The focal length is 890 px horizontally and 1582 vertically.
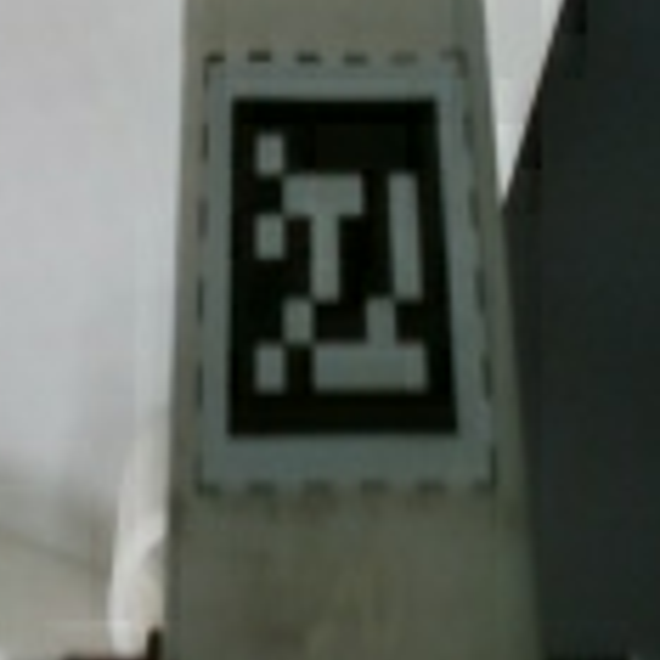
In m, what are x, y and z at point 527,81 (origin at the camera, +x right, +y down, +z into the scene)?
(0.046, -0.033, 0.211)

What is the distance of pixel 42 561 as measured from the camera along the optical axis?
227 mm

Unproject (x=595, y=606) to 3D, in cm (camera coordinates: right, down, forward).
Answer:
(7.5, 4.4, 26.0)

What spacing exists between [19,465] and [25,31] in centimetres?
6.4

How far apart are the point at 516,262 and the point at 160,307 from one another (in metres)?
0.089

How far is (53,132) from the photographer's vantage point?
19.9cm

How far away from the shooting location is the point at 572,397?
24.1 centimetres

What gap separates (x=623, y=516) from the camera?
25.3cm

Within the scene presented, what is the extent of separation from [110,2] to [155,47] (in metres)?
0.011

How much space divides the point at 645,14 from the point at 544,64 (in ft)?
0.080

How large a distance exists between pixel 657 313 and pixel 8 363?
164 millimetres

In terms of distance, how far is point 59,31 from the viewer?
7.59 inches

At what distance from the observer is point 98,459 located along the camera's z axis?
0.727ft

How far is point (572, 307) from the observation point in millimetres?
233

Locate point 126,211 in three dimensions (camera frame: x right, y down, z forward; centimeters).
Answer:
(-4.8, -1.6, 20.6)

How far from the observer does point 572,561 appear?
255 mm

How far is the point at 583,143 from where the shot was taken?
221mm
